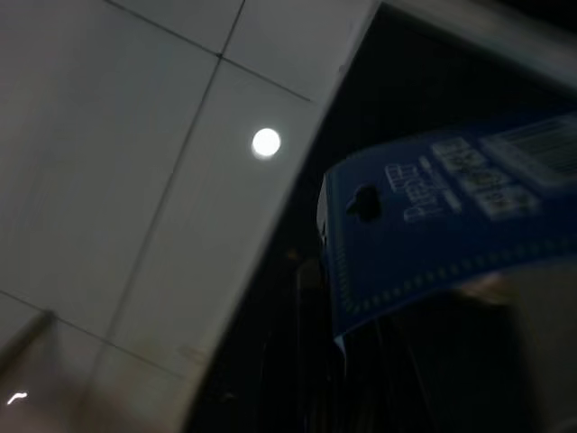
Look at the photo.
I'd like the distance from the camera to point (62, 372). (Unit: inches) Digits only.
34.6

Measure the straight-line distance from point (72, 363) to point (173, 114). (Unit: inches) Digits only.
25.3

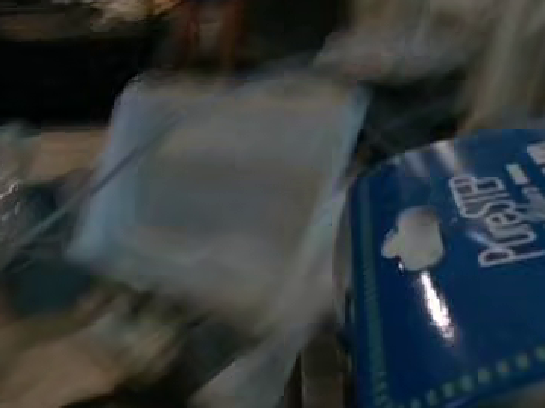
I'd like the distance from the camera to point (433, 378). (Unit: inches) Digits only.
2.6

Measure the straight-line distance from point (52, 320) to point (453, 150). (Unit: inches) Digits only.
11.4

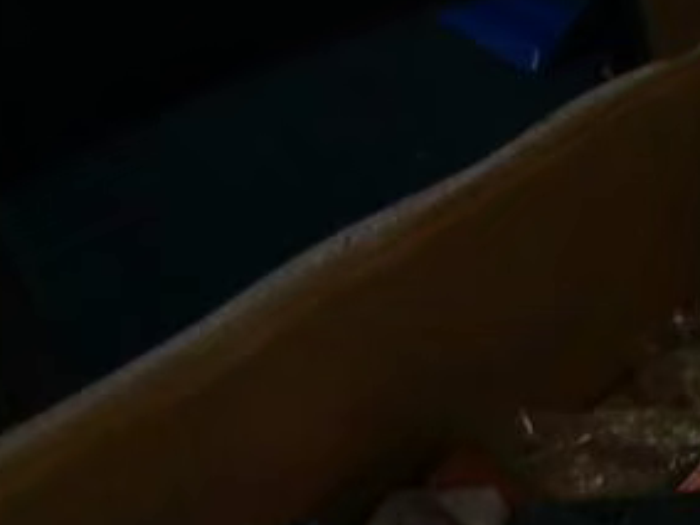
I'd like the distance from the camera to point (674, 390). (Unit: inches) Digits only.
16.5

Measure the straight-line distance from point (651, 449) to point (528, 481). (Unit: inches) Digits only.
2.2

